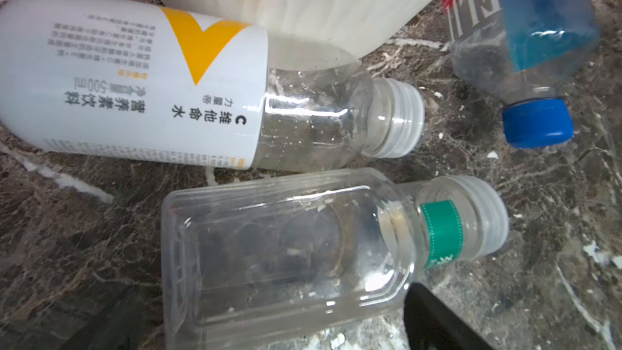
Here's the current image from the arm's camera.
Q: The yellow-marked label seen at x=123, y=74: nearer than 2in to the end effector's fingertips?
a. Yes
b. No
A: b
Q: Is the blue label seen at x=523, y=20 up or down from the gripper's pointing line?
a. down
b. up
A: b
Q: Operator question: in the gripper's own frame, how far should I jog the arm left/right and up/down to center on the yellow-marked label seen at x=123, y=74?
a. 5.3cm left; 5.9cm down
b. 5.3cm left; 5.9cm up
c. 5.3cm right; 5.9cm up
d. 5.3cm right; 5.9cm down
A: b
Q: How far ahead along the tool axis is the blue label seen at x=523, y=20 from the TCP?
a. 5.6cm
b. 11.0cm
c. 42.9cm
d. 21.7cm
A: b
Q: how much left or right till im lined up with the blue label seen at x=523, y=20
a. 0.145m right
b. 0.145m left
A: a
